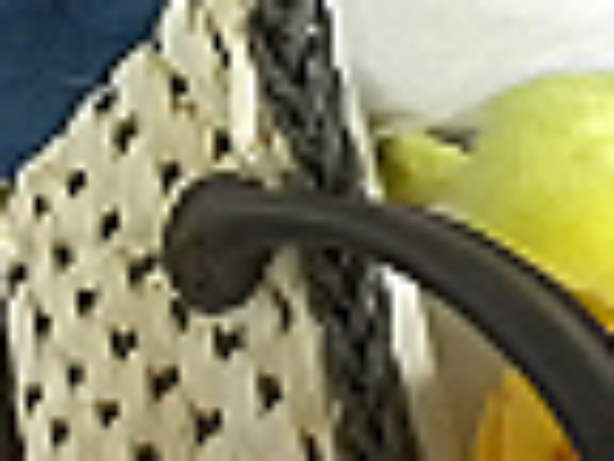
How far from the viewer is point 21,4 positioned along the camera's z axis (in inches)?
16.08

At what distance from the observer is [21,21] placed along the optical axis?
40.8 cm

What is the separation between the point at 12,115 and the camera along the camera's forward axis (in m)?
0.41

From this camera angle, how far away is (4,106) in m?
0.41
